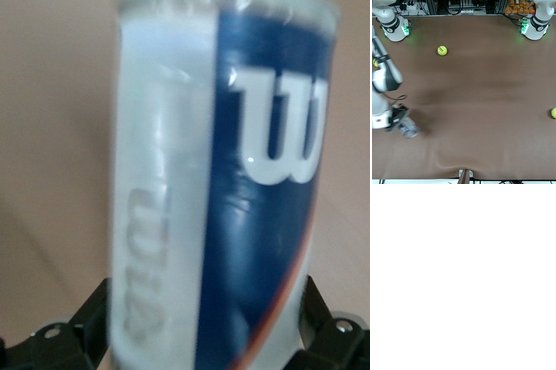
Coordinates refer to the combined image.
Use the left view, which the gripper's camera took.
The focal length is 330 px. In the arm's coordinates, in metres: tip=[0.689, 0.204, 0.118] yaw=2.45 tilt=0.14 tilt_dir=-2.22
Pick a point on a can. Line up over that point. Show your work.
Can: at (220, 184)
Where the gripper would land: (208, 287)
Offset right in the image ≈ 0.008 m
Offset up in the image ≈ 0.052 m
Image right, in the arm's axes = (cos(yaw), sin(yaw)) = (cos(2.45), sin(2.45)) = (-0.770, 0.638)
Image up, in the arm's axes = (-sin(yaw), cos(yaw)) = (-0.638, -0.770)
Move = offset right × image right + offset up × image up = 0.008 × (-0.770, 0.638) + 0.052 × (-0.638, -0.770) = (-0.039, -0.035) m
Goal = tip + move = (0.689, 0.204) + (-0.039, -0.035) = (0.650, 0.169) m
Distance to move = √((-0.039)² + (-0.035)²) = 0.052 m
Already lined up (within 0.02 m)? 0.052 ≥ 0.02, so no
